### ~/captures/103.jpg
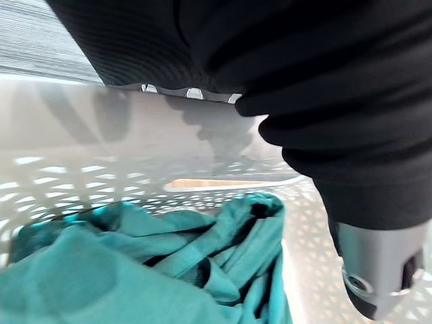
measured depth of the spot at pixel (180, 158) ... 76 millimeters
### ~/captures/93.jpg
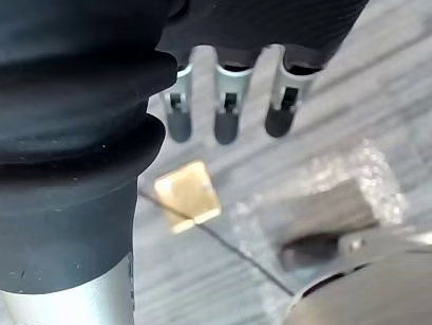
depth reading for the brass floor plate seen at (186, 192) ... 690 millimeters
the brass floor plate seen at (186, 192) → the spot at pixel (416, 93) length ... 493 millimeters
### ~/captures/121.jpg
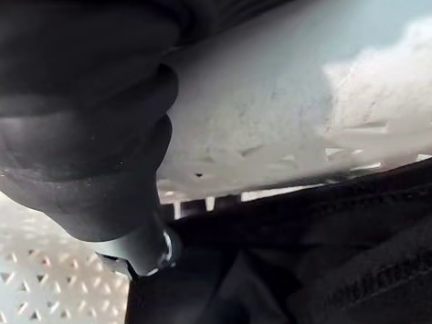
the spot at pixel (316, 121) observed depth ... 73 millimeters
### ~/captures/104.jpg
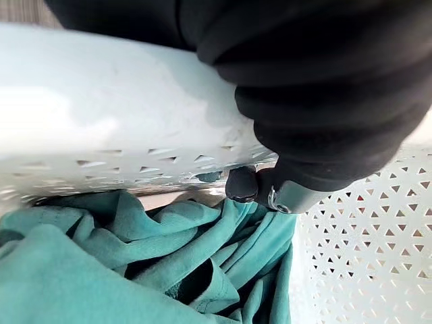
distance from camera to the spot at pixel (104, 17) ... 53 millimeters
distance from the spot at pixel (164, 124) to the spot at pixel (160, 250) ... 82 millimeters
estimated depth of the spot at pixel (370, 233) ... 187 millimeters
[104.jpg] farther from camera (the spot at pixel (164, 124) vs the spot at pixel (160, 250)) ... The spot at pixel (160, 250)
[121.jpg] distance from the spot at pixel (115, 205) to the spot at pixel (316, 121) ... 55 millimeters
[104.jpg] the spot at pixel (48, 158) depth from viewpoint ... 61 millimeters
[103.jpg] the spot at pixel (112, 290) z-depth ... 83 millimeters
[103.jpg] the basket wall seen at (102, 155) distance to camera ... 62 millimeters
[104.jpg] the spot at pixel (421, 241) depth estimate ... 156 millimeters
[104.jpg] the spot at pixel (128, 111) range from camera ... 53 millimeters
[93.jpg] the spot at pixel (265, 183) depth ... 644 millimeters
